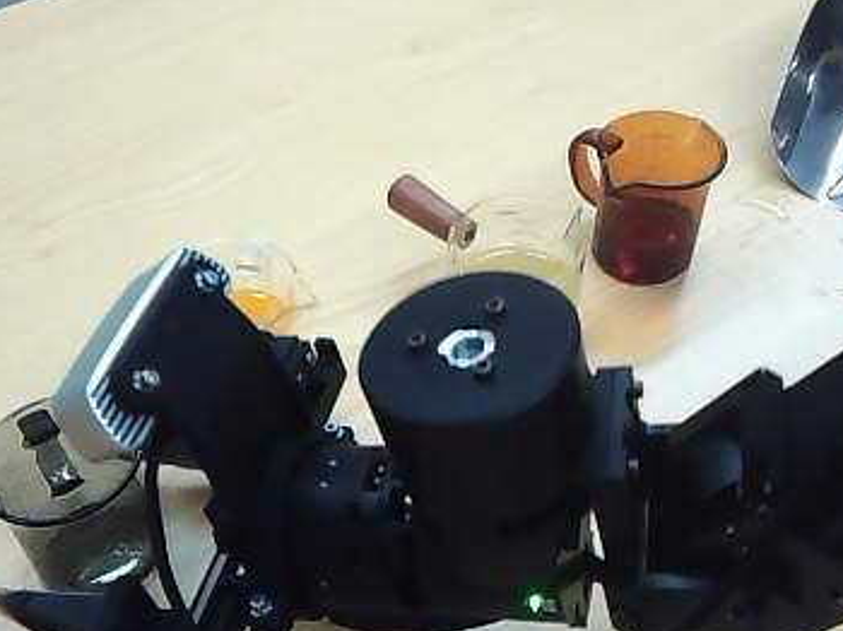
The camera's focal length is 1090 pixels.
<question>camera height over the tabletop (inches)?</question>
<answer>The camera is at 15 inches.</answer>
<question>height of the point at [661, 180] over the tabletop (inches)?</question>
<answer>It's 2 inches up.</answer>
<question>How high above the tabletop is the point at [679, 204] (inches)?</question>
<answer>Its height is 2 inches.</answer>
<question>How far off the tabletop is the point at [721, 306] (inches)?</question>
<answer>It's 0 inches up.</answer>
